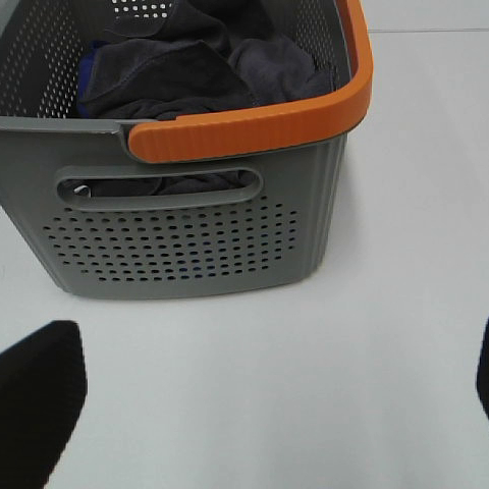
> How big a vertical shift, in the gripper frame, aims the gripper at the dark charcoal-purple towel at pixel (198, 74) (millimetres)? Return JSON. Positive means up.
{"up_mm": 38}
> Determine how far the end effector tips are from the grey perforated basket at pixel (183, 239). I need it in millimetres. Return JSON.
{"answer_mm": 233}
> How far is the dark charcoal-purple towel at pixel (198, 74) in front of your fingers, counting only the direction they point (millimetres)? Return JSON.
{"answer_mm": 333}
